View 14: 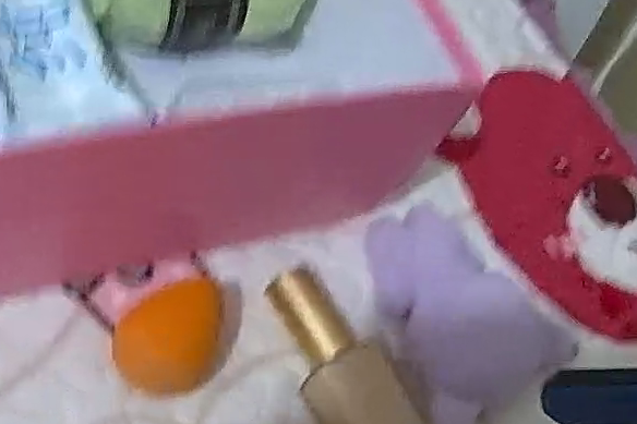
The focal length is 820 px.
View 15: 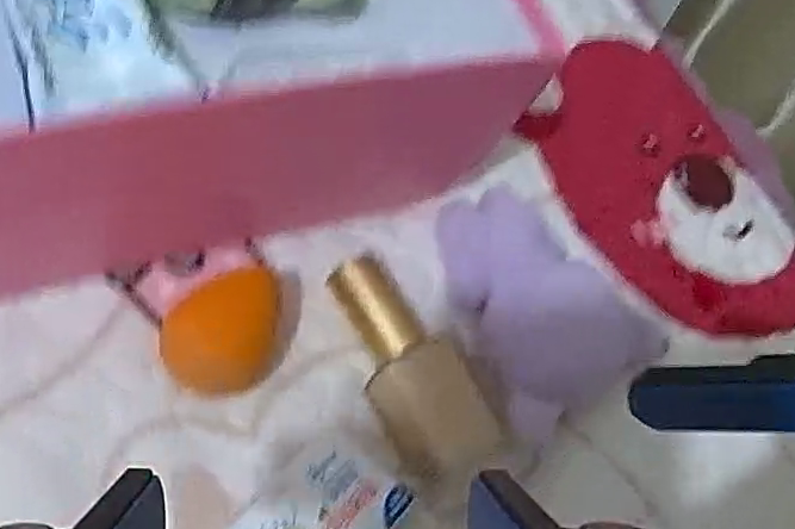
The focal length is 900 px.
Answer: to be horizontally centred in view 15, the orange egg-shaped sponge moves right.
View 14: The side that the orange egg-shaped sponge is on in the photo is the left.
